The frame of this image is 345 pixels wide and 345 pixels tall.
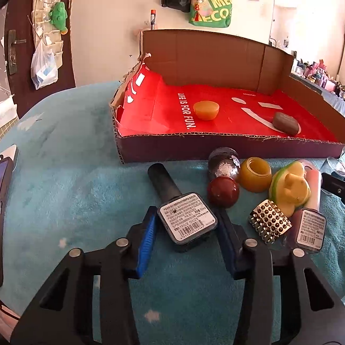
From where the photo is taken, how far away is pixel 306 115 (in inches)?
9.76

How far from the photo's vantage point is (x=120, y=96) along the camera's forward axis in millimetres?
138

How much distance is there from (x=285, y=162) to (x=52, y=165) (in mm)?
287

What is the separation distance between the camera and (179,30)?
24.2cm

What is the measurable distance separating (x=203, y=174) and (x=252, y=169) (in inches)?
1.95

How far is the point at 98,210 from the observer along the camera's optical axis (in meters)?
0.125

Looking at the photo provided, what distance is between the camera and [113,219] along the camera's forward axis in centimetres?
12.0

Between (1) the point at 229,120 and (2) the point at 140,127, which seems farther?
(1) the point at 229,120

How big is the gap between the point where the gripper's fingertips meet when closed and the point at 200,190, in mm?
24

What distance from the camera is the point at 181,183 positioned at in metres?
0.146

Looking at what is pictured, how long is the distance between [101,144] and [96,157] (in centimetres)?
2.4

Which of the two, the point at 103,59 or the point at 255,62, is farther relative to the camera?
the point at 103,59

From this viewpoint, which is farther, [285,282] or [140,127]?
[140,127]

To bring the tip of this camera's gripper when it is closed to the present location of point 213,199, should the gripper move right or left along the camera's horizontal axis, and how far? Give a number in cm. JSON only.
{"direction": "right", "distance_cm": 2.1}

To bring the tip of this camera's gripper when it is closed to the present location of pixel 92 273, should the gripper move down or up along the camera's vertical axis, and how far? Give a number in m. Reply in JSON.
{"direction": "down", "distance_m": 0.020}

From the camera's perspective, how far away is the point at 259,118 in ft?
0.775

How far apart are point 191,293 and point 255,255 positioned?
0.168 ft

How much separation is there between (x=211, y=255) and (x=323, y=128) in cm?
31.8

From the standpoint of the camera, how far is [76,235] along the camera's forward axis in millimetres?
108

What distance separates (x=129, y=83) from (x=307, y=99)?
0.352 metres

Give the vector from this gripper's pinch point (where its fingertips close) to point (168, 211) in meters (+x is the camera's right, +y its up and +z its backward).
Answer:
(-0.013, 0.007, 0.024)

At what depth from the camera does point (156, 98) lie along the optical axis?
230 millimetres

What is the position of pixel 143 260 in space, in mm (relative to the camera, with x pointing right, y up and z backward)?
(-15, -44, -73)

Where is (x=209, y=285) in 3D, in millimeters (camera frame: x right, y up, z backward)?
(23, -74, -86)

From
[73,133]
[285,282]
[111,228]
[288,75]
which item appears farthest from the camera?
[288,75]

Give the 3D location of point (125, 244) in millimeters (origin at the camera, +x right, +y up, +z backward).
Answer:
(-25, -37, -77)

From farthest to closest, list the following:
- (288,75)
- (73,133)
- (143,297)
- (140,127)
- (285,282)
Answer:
(288,75), (73,133), (140,127), (143,297), (285,282)
